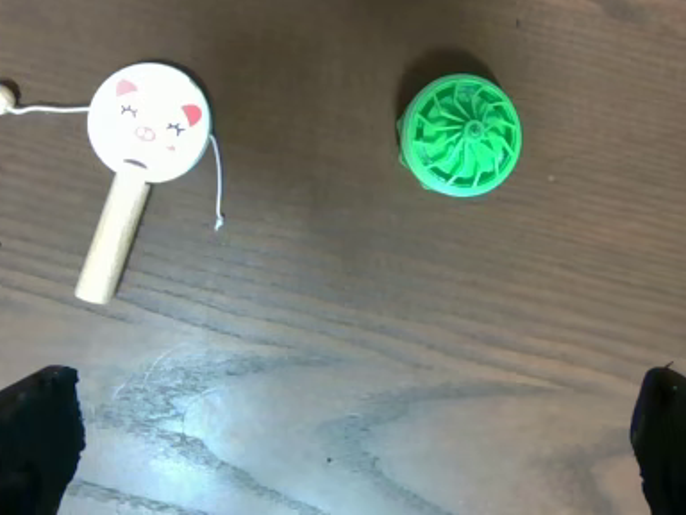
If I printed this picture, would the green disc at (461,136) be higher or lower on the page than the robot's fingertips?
Higher
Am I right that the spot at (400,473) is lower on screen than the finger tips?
Yes
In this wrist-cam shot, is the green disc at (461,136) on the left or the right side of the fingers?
Right
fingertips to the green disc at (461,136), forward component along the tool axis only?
0.156 metres
